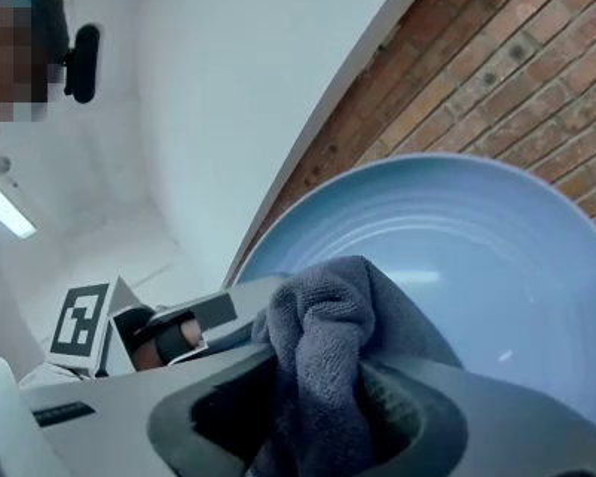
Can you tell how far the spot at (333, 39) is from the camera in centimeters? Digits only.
39.9

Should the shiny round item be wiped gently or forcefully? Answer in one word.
Gently

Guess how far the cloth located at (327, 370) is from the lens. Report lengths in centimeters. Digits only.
8.0

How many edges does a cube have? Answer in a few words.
Twelve edges

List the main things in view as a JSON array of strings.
["blue plate", "grey cloth", "gripper jaws", "brick surface", "white wall", "ceiling light", "black-and-white marker"]

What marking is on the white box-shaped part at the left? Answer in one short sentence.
It has a square pattern in black and white.

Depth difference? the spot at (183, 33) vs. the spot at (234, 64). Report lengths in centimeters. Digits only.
11.5

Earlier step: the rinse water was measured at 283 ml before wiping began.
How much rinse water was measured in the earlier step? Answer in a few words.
283 ml

